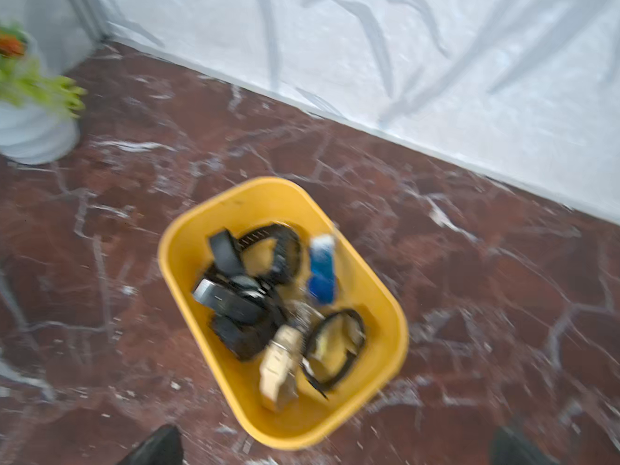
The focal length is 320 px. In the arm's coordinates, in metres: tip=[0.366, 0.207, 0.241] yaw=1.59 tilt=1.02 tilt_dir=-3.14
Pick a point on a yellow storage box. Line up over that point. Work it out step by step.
Yellow storage box: pixel (261, 202)
Going straight down, the gripper lands at: (328, 461)
Error right in the image ≈ -0.084 m
Error up in the image ≈ 0.248 m
Image right, in the arm's axes = (cos(yaw), sin(yaw)) = (cos(1.59), sin(1.59)) = (-0.019, 1.000)
Image up, in the arm's axes = (-sin(yaw), cos(yaw)) = (-1.000, -0.019)
Move = error right × image right + error up × image up = -0.084 × (-0.019, 1.000) + 0.248 × (-1.000, -0.019) = (-0.246, -0.089) m
Target = tip + move = (0.366, 0.207) + (-0.246, -0.089) = (0.120, 0.118) m
Distance to move = √((-0.246)² + (-0.089)²) = 0.262 m
Lined up before the move (within 0.02 m)? 0.262 ≥ 0.02, so no
